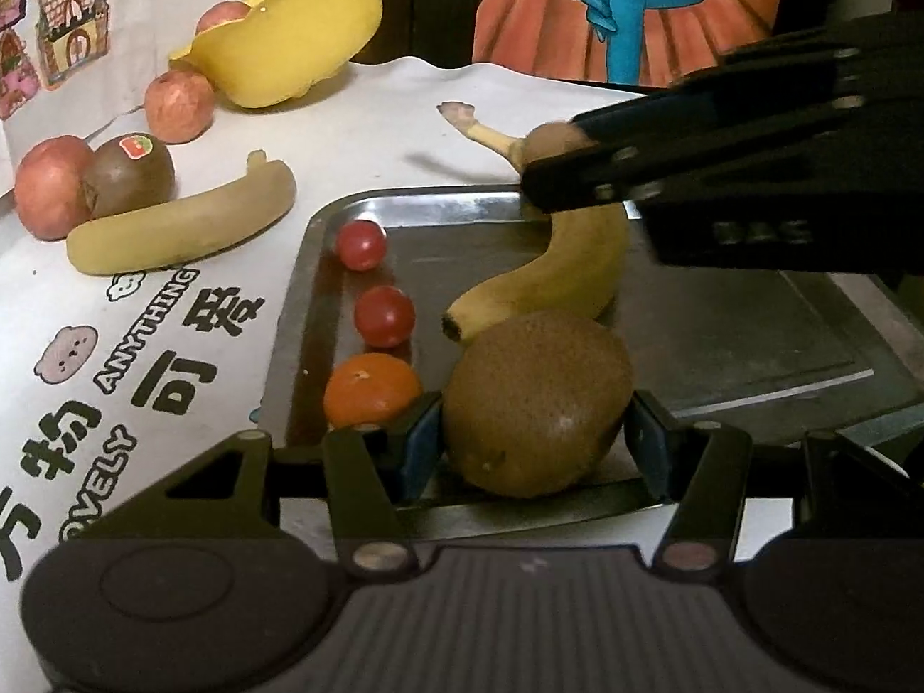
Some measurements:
- To keep the banana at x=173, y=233 in view, which half of the photo should you cover, the right or left?
1: left
2: right
- 2
- Suppose a sheet of paper hides the photo's left half. Would most of the banana be hidden?
1: yes
2: no
- 1
- Someone sharing the camera's viewpoint is told to glance toward the yellow bowl at x=315, y=18. With 12 o'clock straight ahead, should they glance nearer 3 o'clock or 9 o'clock?
1: 3 o'clock
2: 9 o'clock
- 2
